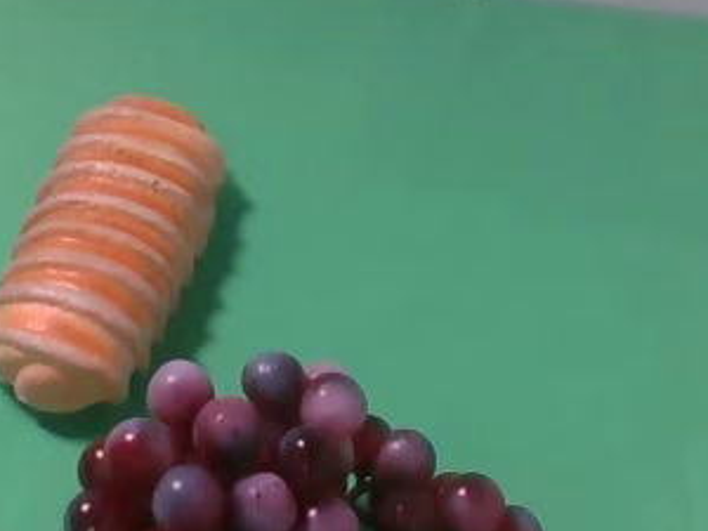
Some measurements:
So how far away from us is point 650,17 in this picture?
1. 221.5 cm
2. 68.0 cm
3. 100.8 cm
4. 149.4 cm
2
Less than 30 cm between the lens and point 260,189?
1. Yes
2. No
2
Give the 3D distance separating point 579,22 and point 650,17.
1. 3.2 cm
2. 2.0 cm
1
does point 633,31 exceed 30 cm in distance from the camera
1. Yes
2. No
1
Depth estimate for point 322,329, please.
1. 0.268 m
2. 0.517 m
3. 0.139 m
2
